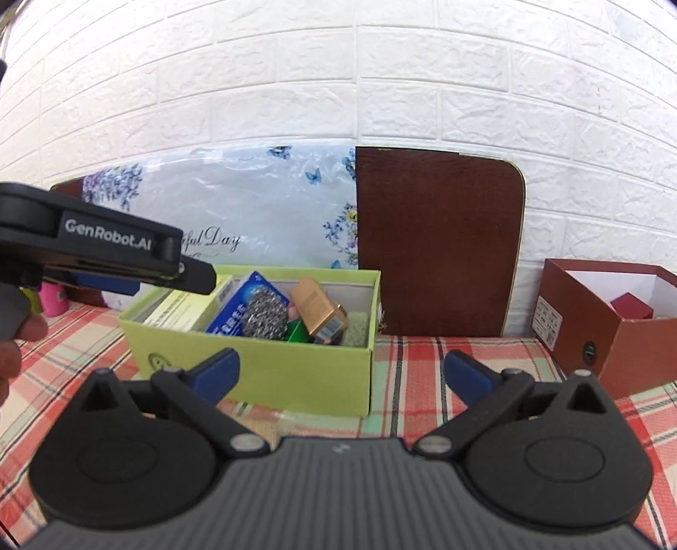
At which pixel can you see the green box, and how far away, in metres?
(275, 364), 0.273 metres

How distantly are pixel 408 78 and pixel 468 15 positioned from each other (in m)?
0.13

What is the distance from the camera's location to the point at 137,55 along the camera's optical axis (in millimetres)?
350

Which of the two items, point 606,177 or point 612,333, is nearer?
point 612,333

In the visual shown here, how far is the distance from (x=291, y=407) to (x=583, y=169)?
48.2 cm

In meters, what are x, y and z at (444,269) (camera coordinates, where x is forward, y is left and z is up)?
(0.390, -0.133, 0.006)

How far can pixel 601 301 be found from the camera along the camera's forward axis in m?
0.24

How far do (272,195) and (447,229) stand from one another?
220 mm

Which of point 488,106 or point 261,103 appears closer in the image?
point 488,106

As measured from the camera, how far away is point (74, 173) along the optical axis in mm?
440

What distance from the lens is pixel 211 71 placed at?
0.36 metres

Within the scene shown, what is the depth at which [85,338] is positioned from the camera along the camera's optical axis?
1.292ft

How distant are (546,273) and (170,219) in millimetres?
535

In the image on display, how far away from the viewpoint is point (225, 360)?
11.2 centimetres

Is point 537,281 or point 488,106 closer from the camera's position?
point 488,106

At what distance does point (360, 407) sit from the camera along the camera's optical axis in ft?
0.93

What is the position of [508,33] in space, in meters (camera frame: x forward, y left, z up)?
(0.285, -0.223, 0.318)

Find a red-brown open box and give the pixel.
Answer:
(620, 330)

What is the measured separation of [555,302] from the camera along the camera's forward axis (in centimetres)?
34.2
